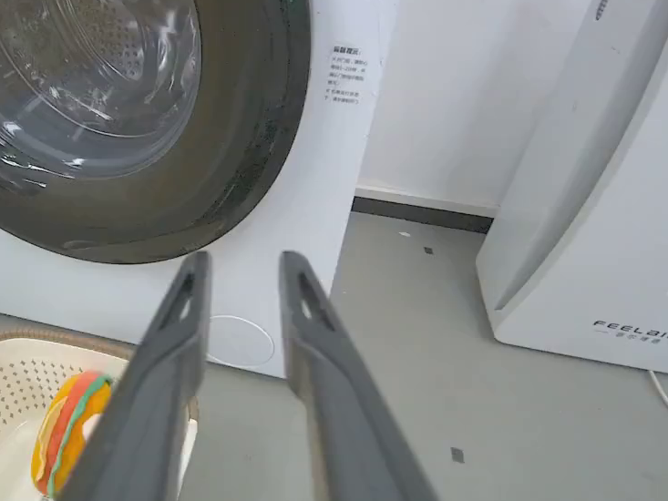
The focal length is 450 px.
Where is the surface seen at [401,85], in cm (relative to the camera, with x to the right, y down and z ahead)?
(12.4, -31.8, 89.6)

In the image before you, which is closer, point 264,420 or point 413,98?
point 264,420

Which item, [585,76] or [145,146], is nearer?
[145,146]

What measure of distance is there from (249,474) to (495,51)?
79.9 centimetres

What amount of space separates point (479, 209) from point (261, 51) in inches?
31.73

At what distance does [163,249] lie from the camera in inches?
18.50

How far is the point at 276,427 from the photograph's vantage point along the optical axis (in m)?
0.639

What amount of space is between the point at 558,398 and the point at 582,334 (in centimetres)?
10.7

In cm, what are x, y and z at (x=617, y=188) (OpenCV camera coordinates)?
(33.5, -7.6, 61.3)

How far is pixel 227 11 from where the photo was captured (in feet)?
1.095

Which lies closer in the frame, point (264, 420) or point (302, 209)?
point (302, 209)

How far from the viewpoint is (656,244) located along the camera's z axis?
66.2cm

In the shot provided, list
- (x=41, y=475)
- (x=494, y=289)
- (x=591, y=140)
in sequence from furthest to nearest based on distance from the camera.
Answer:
1. (x=494, y=289)
2. (x=591, y=140)
3. (x=41, y=475)

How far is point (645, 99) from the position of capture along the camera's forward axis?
0.556 m

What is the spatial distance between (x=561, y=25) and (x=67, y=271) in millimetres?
883

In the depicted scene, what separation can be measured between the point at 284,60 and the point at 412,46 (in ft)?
1.926

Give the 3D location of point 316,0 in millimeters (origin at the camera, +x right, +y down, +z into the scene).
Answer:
(-14, -197, 351)

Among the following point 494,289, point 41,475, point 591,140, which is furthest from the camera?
point 494,289

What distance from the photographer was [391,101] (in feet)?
3.000

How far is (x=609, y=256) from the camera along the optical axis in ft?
2.238

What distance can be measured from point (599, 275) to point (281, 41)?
1.899 feet

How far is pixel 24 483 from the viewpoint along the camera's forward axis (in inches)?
19.30

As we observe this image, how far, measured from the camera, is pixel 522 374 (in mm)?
799
